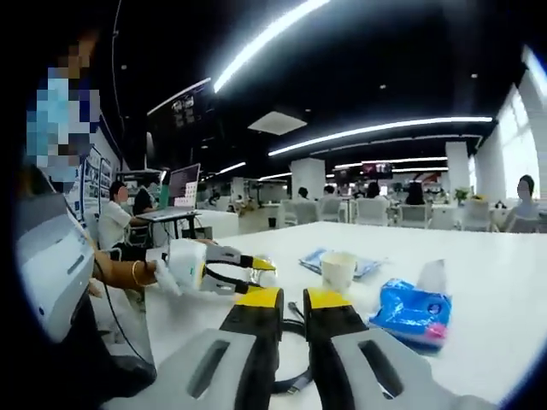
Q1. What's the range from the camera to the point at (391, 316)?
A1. 17.8cm

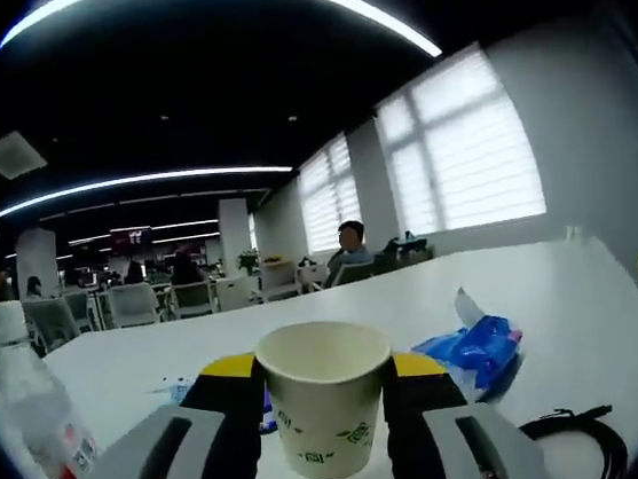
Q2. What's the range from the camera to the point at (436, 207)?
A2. 248.7cm

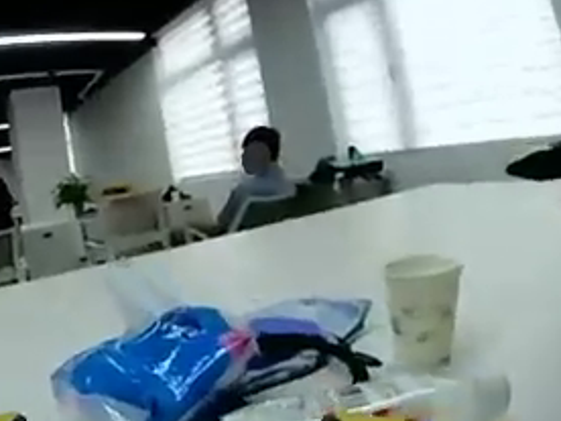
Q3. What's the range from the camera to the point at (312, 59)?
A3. 315.8cm

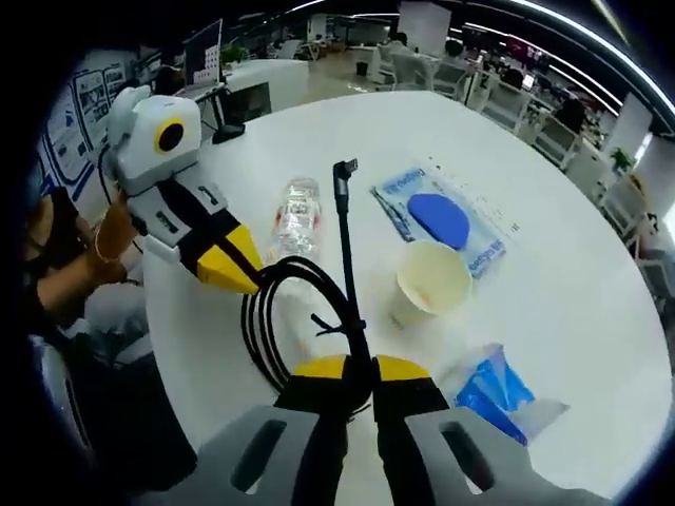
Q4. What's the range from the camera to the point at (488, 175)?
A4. 43.4cm

